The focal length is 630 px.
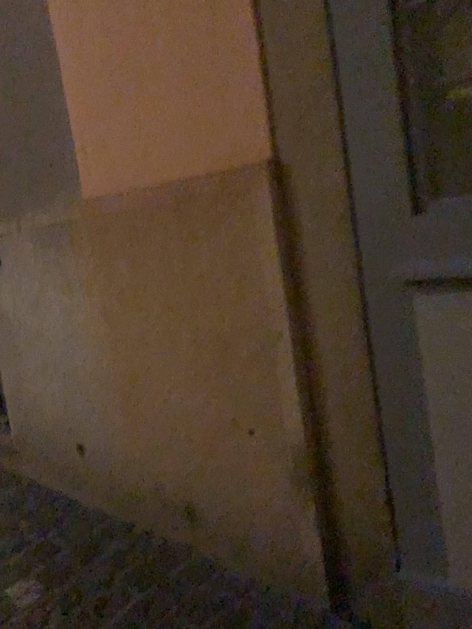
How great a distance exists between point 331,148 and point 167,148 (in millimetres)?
471

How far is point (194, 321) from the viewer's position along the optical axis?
5.47ft

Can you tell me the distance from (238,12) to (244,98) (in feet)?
0.61

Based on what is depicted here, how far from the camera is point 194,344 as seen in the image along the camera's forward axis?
1.69 meters

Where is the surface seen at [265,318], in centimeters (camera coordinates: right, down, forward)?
(7, 1, 151)

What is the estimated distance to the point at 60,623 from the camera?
1588 millimetres

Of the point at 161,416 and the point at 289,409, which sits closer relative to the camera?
the point at 289,409

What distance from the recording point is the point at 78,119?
5.92 feet

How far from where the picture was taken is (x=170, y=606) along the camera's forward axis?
162 centimetres

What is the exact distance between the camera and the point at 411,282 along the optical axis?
1.31 metres

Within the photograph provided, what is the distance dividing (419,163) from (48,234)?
1.22 m

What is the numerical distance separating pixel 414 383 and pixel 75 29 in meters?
1.31

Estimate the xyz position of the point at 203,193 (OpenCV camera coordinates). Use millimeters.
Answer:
(-81, -302, 1560)

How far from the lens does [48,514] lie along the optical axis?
2.06m

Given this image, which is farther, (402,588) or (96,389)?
(96,389)

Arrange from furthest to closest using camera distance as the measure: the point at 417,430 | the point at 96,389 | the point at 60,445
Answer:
1. the point at 60,445
2. the point at 96,389
3. the point at 417,430

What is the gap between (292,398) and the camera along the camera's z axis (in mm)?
1532

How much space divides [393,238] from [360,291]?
0.47 ft

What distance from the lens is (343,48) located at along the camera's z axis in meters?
1.28

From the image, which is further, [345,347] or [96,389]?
[96,389]

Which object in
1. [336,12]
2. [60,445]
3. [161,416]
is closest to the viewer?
[336,12]

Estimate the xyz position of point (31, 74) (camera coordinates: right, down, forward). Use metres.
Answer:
(-0.63, -0.74, 1.90)

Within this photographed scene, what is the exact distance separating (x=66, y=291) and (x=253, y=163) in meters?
0.84
